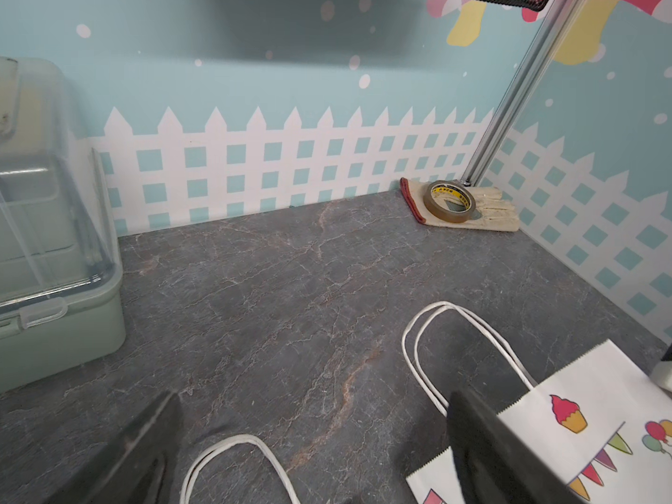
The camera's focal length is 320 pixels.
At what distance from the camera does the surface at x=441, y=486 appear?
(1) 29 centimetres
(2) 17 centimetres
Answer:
1
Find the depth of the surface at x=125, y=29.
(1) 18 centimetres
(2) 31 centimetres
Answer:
2
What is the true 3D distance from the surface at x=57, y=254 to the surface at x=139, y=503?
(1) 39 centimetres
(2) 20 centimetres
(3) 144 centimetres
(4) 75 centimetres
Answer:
2
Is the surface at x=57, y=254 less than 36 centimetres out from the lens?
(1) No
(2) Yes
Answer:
2
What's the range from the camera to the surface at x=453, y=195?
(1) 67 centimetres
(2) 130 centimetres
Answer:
1
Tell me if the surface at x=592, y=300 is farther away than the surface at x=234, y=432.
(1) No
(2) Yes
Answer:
2
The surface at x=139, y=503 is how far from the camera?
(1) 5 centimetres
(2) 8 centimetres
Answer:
2
